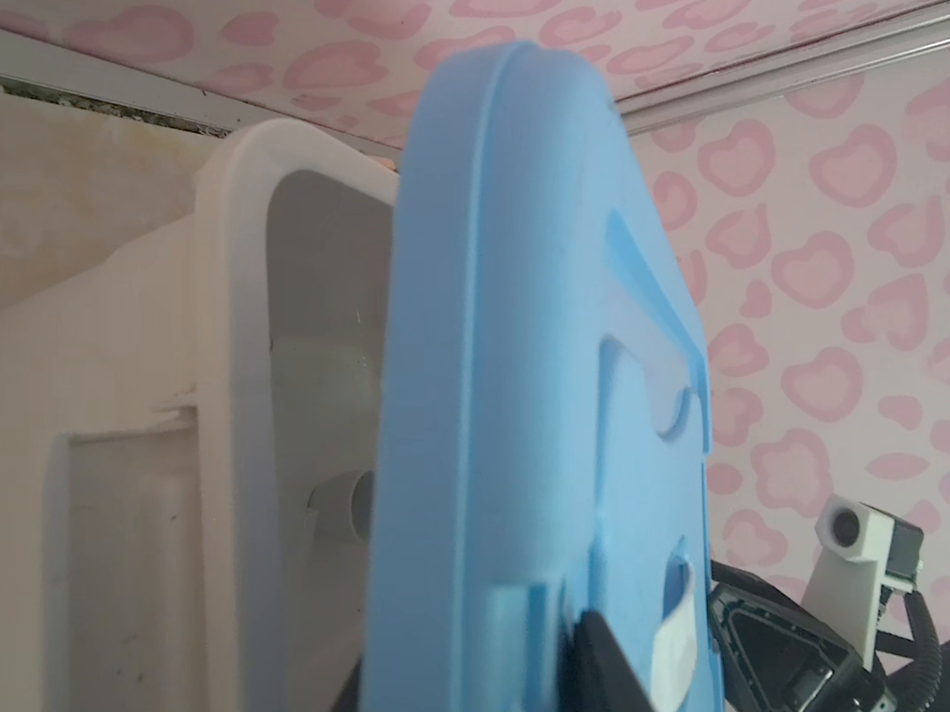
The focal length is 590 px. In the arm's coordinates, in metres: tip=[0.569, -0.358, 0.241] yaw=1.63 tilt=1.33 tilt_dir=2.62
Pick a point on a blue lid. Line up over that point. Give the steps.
Blue lid: pixel (518, 390)
Spot straight below the gripper: (209, 647)
Gap right in the image ≈ -0.034 m, ignoring height (the point only appears right of the landing spot because of the viewpoint)
Gap up in the image ≈ 0.026 m
Image right, in the arm's axes = (cos(yaw), sin(yaw)) = (cos(1.63), sin(1.63)) = (-0.059, 0.998)
Image up, in the arm's axes = (-sin(yaw), cos(yaw)) = (-0.998, -0.059)
Move = gap right · image right + gap up · image up = -0.034 · (-0.059, 0.998) + 0.026 · (-0.998, -0.059) = (-0.024, -0.035) m
New position = tip + move = (0.569, -0.358) + (-0.024, -0.035) = (0.545, -0.393) m
Length of the move = √((-0.024)² + (-0.035)²) = 0.042 m
Lined up before the move (within 0.02 m)? 0.042 ≥ 0.02, so no
